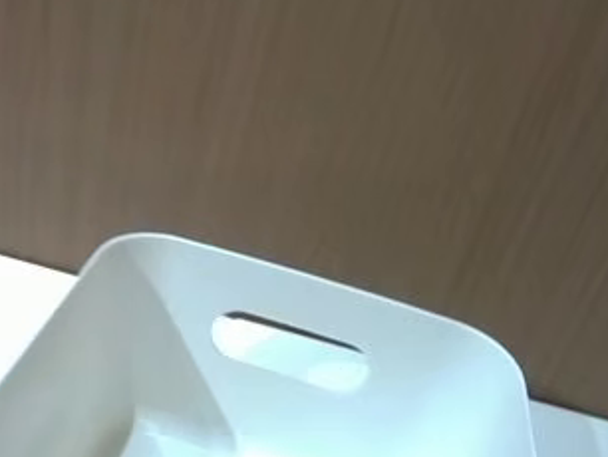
> Pixel [193, 291] is less than 0.2m from camera, true? True or false?
false
> Compute the depth of pixel [593, 370] in camera coordinates.
I'd say 0.510m.
> Which is further into the scene, pixel [20, 392] or pixel [342, 291]?
It would be pixel [342, 291].
